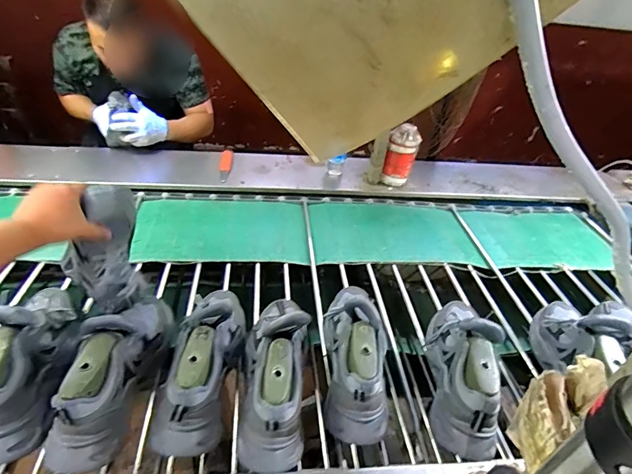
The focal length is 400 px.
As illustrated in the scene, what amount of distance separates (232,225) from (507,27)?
0.988 m

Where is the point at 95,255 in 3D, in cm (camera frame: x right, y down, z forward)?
(-35.6, 2.9, 63.1)

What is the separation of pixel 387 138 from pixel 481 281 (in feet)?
1.633

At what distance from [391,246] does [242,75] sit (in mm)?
950

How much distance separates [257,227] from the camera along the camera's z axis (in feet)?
3.622

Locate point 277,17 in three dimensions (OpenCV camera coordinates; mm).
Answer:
(-15, -86, 155)

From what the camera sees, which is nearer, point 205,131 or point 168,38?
point 168,38

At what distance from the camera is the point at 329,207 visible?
1.221m

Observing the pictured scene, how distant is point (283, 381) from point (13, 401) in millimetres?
394

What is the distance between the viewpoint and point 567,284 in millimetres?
1121

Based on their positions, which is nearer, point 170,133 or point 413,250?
point 413,250

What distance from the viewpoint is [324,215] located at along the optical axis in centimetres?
118.2

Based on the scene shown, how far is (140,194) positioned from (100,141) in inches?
14.70

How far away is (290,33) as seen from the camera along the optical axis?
16.1 centimetres

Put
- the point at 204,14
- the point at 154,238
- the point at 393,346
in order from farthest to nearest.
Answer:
the point at 154,238 → the point at 393,346 → the point at 204,14

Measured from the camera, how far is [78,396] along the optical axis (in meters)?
0.528

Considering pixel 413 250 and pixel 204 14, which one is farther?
pixel 413 250

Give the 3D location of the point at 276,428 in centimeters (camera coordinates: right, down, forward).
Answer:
(-5.5, 26.9, 55.6)

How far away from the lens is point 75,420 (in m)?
0.530

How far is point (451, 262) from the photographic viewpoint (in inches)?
42.38

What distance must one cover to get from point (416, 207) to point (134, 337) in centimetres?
93.0

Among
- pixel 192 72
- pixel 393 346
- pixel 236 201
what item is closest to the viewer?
pixel 393 346

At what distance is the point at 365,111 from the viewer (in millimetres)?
186
